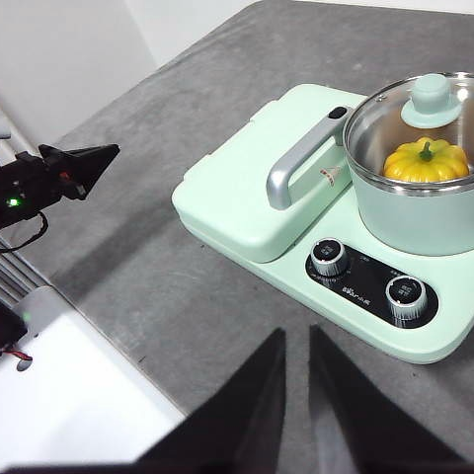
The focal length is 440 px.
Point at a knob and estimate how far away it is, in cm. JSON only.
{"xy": [328, 254], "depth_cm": 41.7}
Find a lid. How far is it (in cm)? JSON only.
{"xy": [470, 111], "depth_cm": 40.7}
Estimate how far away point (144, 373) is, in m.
0.47
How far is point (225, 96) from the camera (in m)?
0.81
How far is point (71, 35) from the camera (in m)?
1.37
